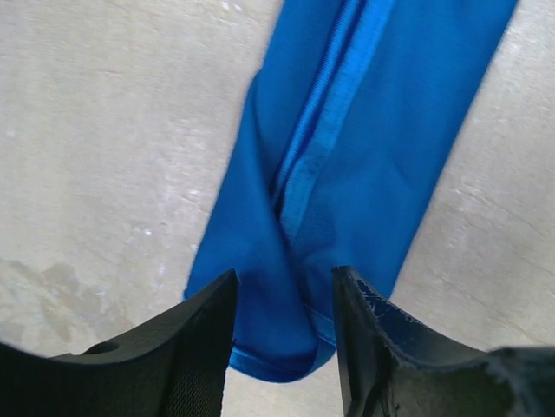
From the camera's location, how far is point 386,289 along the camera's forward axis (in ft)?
0.577

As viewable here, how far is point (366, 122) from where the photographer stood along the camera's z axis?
0.494ft

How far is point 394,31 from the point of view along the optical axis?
0.464 feet

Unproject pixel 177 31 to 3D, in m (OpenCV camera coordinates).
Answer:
(-0.042, -0.074, 0.161)

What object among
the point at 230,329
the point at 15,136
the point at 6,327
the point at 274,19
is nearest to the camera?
the point at 230,329

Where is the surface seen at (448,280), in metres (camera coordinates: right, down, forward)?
(0.085, 0.035, 0.176)

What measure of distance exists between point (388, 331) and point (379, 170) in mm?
85

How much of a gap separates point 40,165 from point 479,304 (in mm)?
225

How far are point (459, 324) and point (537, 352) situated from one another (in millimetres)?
172

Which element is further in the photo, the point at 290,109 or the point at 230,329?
the point at 290,109

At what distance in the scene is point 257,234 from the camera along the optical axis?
0.161 metres

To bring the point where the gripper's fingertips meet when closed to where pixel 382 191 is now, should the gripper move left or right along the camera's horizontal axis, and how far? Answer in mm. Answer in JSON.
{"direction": "right", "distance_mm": 40}

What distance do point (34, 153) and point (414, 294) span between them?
0.644 ft

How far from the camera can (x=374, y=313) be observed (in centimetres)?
9.8

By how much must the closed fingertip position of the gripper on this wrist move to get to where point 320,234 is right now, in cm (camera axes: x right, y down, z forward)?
(1.4, -1.5, 1.5)

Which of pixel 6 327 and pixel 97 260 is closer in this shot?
pixel 97 260

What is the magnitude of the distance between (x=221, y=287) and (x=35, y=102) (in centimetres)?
13.1

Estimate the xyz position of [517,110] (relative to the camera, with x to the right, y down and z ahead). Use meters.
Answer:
(0.102, -0.042, 0.150)

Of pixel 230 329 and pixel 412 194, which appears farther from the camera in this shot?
pixel 412 194

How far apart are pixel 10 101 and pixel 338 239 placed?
0.162 meters

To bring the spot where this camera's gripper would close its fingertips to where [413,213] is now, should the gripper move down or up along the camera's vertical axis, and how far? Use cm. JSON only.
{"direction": "up", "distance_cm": 2.4}

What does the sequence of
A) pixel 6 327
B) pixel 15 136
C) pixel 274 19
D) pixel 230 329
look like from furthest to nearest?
1. pixel 6 327
2. pixel 15 136
3. pixel 274 19
4. pixel 230 329

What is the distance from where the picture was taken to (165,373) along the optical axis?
0.241 ft

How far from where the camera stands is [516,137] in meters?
0.153

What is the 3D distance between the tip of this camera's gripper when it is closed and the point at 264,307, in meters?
0.022

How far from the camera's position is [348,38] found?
0.145m

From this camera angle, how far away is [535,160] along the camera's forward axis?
15.5 cm
